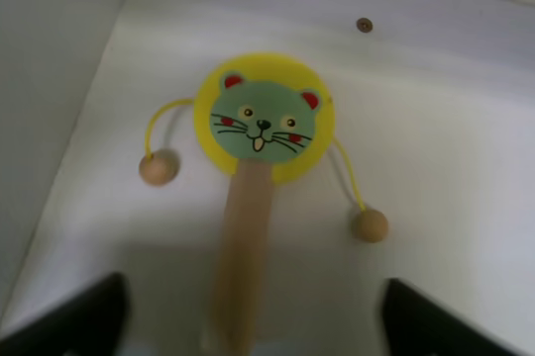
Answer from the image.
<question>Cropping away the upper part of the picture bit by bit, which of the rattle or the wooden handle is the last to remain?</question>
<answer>the wooden handle</answer>
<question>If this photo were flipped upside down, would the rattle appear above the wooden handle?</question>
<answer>no</answer>
